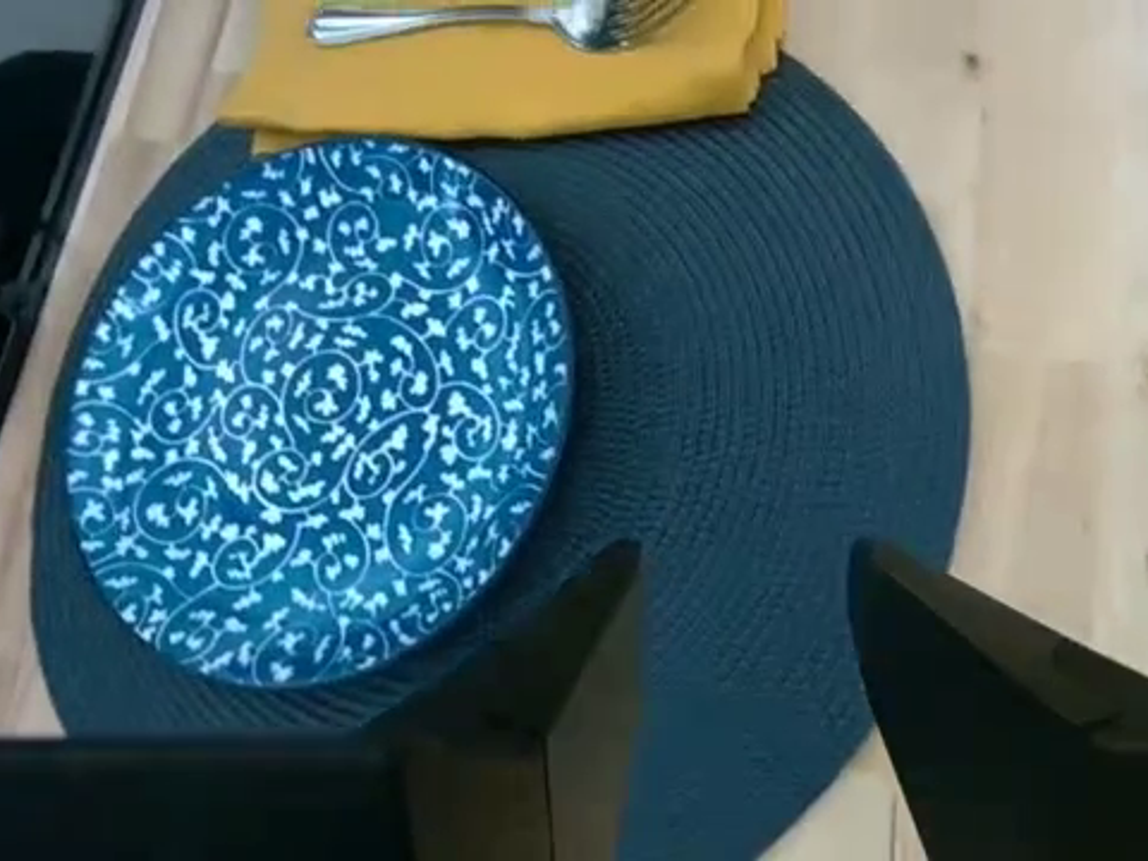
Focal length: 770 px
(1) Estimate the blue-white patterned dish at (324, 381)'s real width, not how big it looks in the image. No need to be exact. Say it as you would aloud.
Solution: Two hundred eleven millimetres.
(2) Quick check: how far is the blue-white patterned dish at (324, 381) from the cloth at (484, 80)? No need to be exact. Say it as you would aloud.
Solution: One hundred forty-one millimetres.
